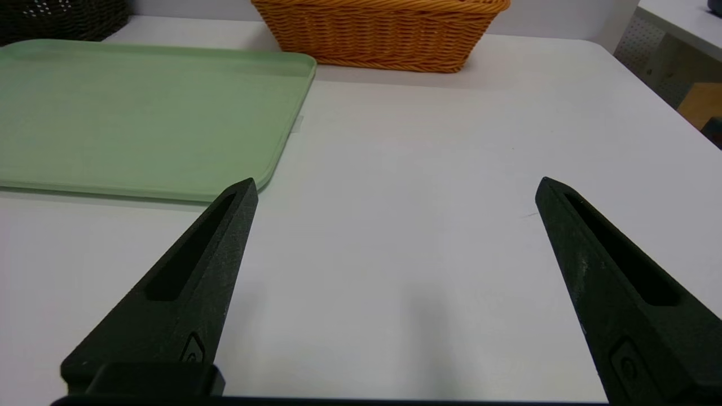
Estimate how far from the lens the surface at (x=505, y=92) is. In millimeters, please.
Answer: approximately 412 mm
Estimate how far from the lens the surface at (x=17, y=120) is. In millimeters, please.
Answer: approximately 334 mm
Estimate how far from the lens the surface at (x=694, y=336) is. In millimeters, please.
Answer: approximately 64 mm
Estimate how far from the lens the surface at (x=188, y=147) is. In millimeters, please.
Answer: approximately 312 mm
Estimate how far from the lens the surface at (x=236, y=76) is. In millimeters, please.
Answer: approximately 415 mm
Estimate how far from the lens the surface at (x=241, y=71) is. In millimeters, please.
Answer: approximately 426 mm
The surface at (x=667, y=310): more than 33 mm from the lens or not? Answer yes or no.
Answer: yes
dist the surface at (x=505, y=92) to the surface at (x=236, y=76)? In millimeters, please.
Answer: approximately 307 mm
